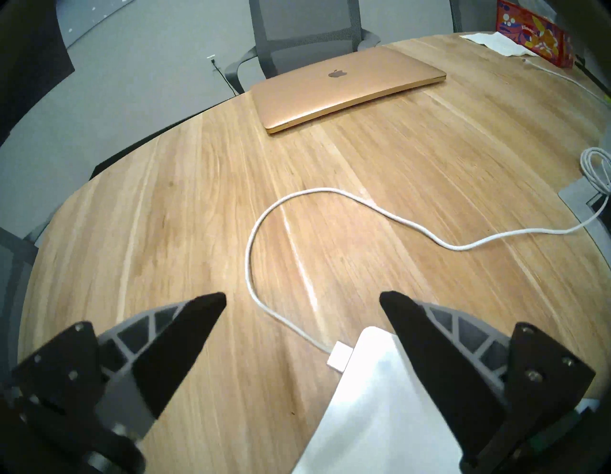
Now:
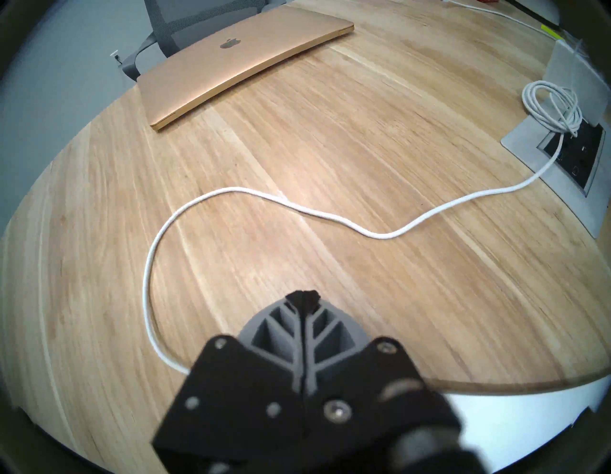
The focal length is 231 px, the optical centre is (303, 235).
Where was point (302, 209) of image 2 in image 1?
[388, 214]
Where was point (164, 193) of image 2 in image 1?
[272, 183]
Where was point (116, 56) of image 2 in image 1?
[212, 60]
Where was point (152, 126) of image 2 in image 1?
[266, 129]
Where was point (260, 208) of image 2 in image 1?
[352, 207]
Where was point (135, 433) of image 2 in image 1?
[202, 365]
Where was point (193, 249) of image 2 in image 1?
[293, 227]
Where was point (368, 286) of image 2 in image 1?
[435, 282]
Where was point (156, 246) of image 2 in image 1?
[262, 220]
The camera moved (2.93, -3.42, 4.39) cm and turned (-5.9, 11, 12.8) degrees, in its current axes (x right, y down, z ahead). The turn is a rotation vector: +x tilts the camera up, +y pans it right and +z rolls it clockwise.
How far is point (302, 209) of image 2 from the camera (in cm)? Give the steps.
Same point in image 1: (388, 214)
Lens distortion: small
Corrected for the turn = (388, 214) rotated by (5.9, -11, -12.8) degrees = (333, 178)
Shift in x = 333 − 302 = 31 px
Pixels from centre = 333 − 303 = 30 px
Depth = (focal length × move right − pixels from centre × move ahead) ÷ shift = (231 × 2.93 − 30 × 4.39) ÷ 31 = (676.83 − 131.7) ÷ 31 = 545.13 ÷ 31 = 17.6 cm
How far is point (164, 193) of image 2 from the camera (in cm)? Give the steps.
Same point in image 1: (272, 183)
Lens distortion: too large to triangulate
Depth ≈ 21.1 cm
